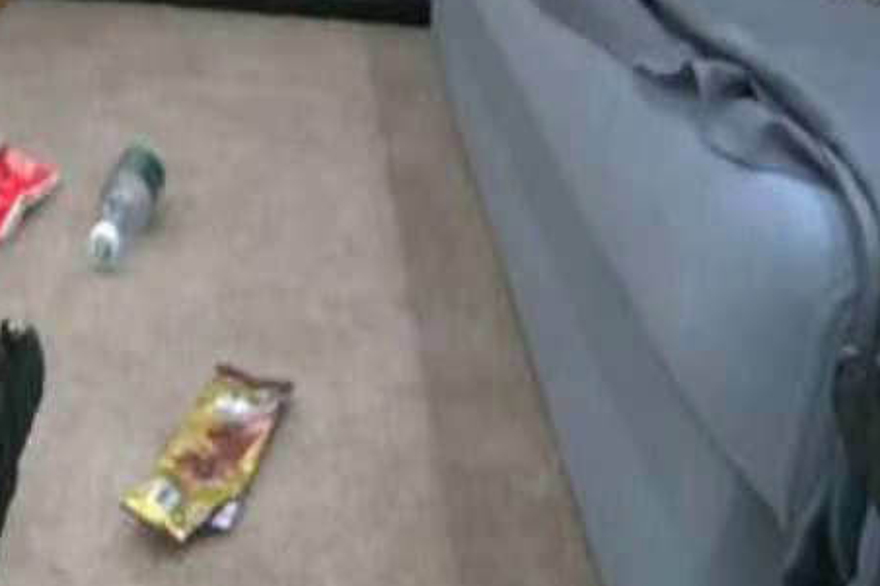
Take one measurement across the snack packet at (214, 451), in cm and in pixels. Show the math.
Actual size ≈ 7.8 cm
Opposite edges: (179, 426), (252, 479)
Size in the image = √((252 - 179)² + (479 - 426)²) = 90 px
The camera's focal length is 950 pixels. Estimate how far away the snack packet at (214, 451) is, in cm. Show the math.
Distance from the camera = focal length · actual size / size in the image = 950 · 7.8 / 90 = 82.3 cm
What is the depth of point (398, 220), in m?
1.208
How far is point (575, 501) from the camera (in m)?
0.793
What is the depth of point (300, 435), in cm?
84.6
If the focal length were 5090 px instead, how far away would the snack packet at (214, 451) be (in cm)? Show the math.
Distance from the camera = focal length · actual size / size in the image = 5090 · 7.8 / 90 = 441.1 cm
